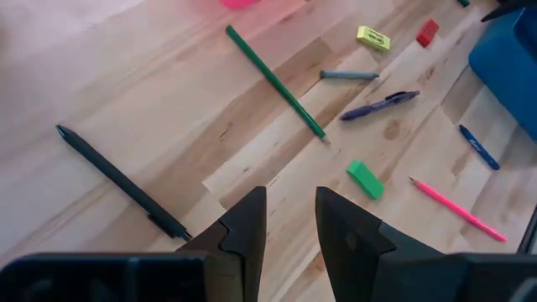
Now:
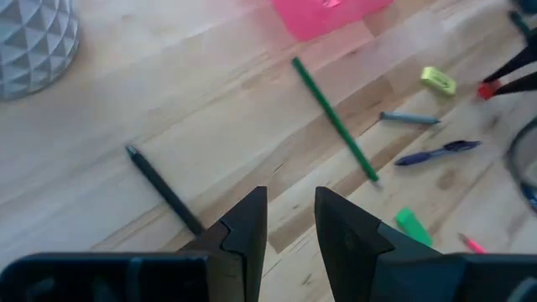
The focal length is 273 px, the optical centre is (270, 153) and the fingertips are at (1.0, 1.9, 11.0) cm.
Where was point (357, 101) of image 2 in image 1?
[296, 64]
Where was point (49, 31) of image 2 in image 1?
out of view
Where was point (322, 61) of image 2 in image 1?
[257, 28]
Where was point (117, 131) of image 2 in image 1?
[45, 113]
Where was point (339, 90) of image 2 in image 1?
[277, 54]
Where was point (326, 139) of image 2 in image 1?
[268, 102]
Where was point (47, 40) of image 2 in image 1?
out of view
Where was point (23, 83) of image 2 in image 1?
out of view
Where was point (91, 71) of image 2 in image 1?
[8, 56]
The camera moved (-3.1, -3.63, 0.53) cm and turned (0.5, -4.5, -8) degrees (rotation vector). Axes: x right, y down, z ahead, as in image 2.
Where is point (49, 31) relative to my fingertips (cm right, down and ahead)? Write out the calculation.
Match in image 1: out of view, so can't triangulate
Estimated depth ≈ 18.8 cm
Right of the camera ≈ -15.5 cm
Down from the camera ≈ -8.5 cm
From the fingertips = (right, down, depth) - fingertips = (-15.5, -8.5, 18.8) - (1.0, 1.9, 11.0) = (-16.5, -10.4, 7.8) cm
Between the fingers? no
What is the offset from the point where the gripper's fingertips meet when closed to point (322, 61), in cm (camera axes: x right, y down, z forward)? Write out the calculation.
Match in image 1: (257, 28)
Lens distortion: small
Without the rotation = (257, 28) rotated by (-0.5, 4.5, 8) degrees = (296, 32)
Parallax in y = 32 - 61 = -29 px
Pixels from centre = 32 - 153 = -121 px
Depth = (focal length · move down - pixels from centre · move ahead) / parallax = (273 · (-3.63) - (-121) · 0.53) / (-29) = (-990.99 - (-64.13)) / (-29) = -926.86 / (-29) = 32.0 cm
Right of the camera ≈ 6.2 cm
Down from the camera ≈ -10.9 cm
From the fingertips = (right, down, depth) - fingertips = (6.2, -10.9, 32.0) - (1.0, 1.9, 11.0) = (5.2, -12.8, 21.0) cm
Between the fingers? no
